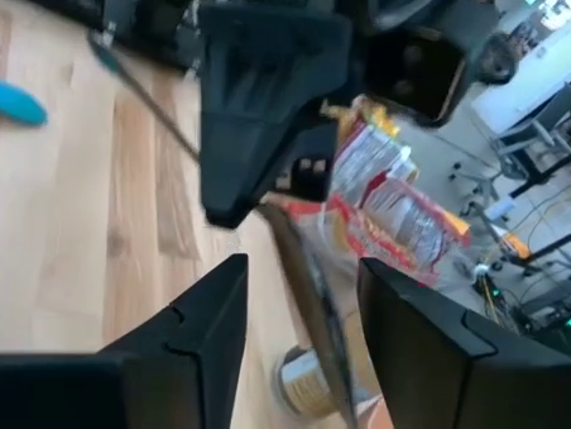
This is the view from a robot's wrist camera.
Lateral shift needed to align the end effector with the blue spoon?
Options: left: 22.7 cm | right: 22.7 cm
Answer: left: 22.7 cm
Identify whether the end effector should move up or down in the wrist image to point at the blue spoon.
Options: down | up
Answer: up
By how much should the gripper move forward to bring its tips level with the blue spoon?
Options: 90.4 cm | 24.5 cm | 12.8 cm | 47.0 cm
Answer: 24.5 cm
